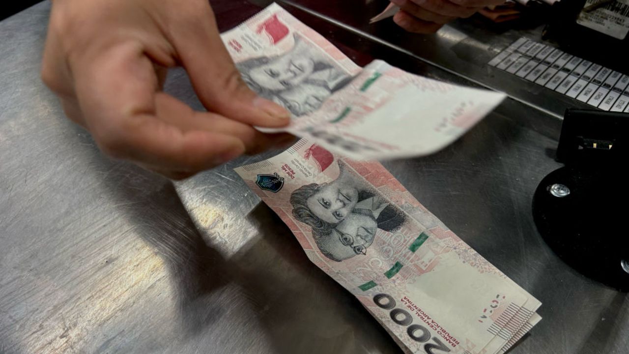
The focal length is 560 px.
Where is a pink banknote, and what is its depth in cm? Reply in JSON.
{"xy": [350, 92], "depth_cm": 24.1}
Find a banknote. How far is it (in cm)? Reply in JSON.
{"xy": [391, 252], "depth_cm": 25.4}
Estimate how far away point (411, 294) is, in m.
0.242
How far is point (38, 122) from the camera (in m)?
0.317
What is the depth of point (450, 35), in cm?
36.1
